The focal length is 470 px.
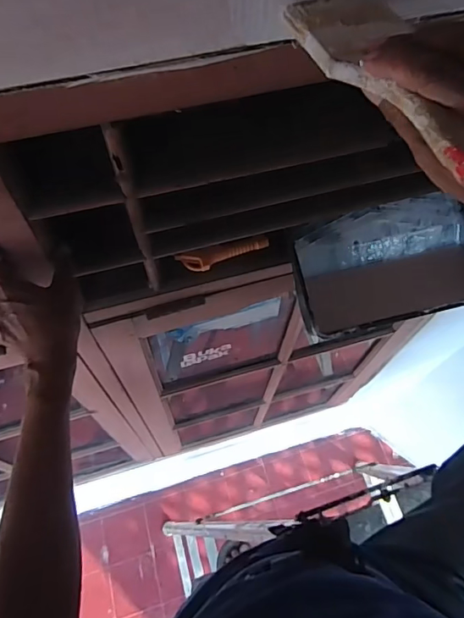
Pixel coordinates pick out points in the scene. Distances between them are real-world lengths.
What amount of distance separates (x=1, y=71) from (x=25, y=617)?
0.394 meters

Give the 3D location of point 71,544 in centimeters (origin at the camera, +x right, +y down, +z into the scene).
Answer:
(-13.4, 19.2, 41.6)

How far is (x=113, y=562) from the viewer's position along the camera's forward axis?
7.557 feet

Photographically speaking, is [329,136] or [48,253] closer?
[48,253]

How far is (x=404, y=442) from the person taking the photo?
2.552 meters

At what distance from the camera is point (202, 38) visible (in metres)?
0.293

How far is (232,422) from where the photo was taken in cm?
235.7

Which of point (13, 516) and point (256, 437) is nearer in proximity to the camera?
point (13, 516)

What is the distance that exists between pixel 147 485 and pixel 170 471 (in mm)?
122

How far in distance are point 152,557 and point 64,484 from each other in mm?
2152

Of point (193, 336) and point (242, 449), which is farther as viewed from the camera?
point (242, 449)

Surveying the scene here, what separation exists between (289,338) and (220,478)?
64.64 inches

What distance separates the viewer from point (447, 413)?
2426 mm

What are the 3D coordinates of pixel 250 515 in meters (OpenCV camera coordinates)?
(0.085, 0.969, 2.392)

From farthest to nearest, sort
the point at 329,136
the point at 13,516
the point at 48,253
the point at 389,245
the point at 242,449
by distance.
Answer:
the point at 242,449, the point at 389,245, the point at 329,136, the point at 48,253, the point at 13,516

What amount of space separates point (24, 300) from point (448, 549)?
0.552 m

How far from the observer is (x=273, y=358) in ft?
3.398

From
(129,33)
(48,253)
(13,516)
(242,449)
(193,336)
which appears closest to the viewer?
(129,33)

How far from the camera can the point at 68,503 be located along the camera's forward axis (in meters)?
0.423

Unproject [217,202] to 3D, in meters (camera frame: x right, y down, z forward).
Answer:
(-0.017, -0.121, 0.517)

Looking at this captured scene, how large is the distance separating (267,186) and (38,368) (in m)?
0.305

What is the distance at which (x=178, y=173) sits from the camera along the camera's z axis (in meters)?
0.476

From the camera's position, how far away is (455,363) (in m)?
2.333
